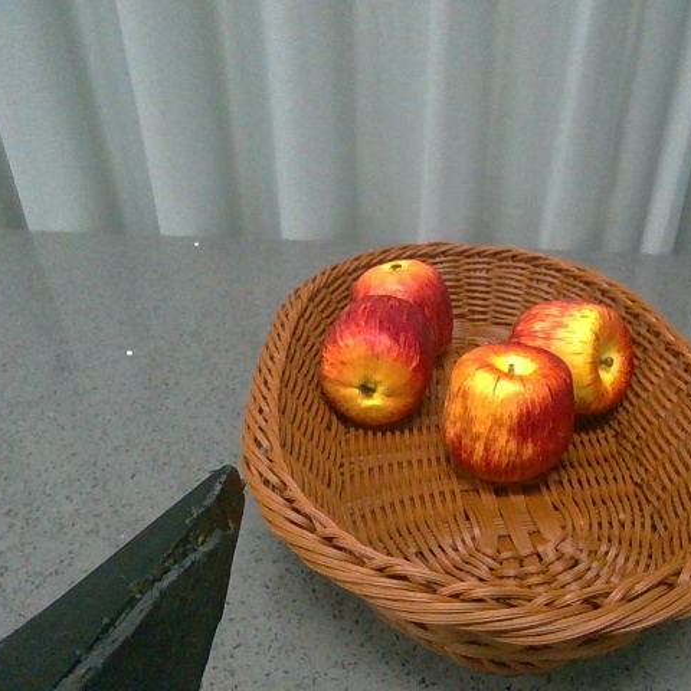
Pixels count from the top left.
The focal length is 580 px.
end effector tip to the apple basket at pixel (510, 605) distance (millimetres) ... 93
